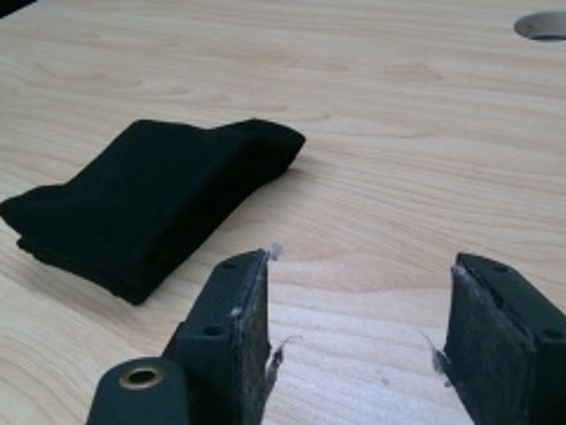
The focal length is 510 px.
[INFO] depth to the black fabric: 22cm.
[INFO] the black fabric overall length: 13cm.
